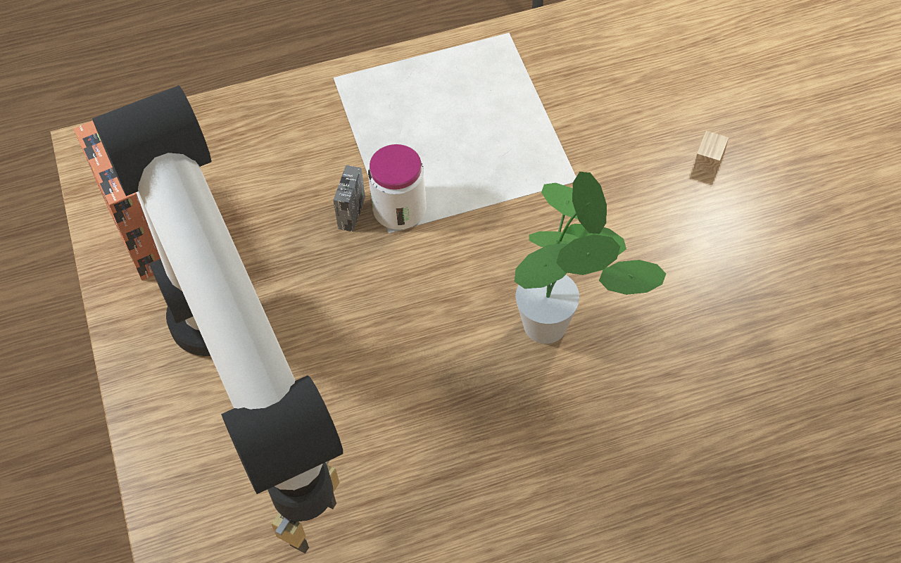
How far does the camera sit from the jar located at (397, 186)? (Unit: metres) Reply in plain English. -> Looking through the camera, the jar located at (397, 186) is about 1.97 m away.
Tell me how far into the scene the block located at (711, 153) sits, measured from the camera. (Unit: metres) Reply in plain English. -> The photo places the block located at (711, 153) at a depth of 2.09 m.
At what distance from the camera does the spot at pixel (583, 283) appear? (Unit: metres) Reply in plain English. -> Relative to the camera, the spot at pixel (583, 283) sits at a depth of 2.01 m.
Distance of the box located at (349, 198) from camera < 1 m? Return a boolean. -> false
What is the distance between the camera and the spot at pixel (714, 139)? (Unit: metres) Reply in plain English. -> From the viewpoint of this photo, the spot at pixel (714, 139) is 2.11 m away.
